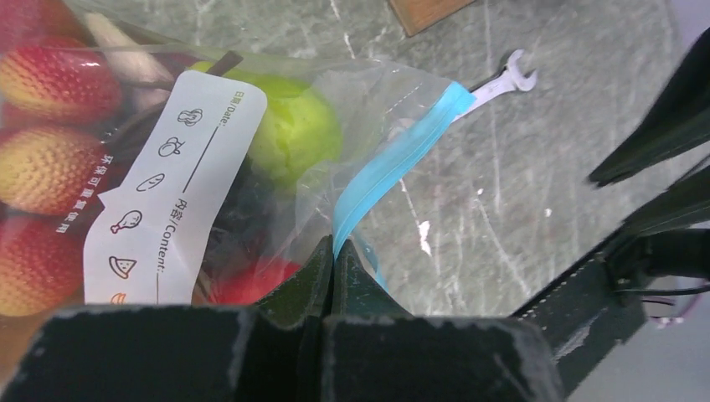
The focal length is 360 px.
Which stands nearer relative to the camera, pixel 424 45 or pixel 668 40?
pixel 424 45

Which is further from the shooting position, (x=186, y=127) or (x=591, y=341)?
(x=591, y=341)

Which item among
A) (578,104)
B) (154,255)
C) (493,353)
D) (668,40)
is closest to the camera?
(493,353)

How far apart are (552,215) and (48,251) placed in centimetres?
44.6

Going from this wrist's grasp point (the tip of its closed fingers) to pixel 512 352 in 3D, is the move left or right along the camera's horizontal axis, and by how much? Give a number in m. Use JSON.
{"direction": "right", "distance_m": 0.020}

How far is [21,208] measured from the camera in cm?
12.8

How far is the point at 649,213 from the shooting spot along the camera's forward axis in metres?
0.134

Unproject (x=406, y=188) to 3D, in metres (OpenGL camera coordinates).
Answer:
(0.048, 0.013, -0.332)

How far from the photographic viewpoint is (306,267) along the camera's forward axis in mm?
106

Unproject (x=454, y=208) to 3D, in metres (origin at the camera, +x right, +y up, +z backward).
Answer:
(0.098, -0.005, -0.355)

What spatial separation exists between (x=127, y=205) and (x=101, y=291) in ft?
0.096

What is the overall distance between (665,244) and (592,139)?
16.1 cm

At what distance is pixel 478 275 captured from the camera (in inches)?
14.33

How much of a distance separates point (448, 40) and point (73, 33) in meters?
0.315

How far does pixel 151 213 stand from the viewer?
0.124 m

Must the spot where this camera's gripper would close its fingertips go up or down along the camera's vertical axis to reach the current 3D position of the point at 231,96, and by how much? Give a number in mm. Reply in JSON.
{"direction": "up", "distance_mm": 61}

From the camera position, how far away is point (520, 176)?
15.69 inches

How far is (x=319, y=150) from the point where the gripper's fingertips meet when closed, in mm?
58

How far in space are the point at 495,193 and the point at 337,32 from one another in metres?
0.224

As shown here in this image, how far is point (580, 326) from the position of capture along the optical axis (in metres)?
0.423

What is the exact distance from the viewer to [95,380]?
3.0 centimetres

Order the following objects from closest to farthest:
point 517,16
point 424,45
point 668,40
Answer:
point 424,45
point 517,16
point 668,40

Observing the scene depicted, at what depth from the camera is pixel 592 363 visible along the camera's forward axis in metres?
0.425

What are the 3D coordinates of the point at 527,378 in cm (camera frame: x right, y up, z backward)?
(1.5, -1.5, -3.0)

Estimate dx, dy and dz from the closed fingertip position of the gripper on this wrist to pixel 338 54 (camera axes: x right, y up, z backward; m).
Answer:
(-0.007, 0.146, -0.162)

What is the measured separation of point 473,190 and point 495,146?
2.31 inches

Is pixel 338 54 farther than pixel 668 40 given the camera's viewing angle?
No
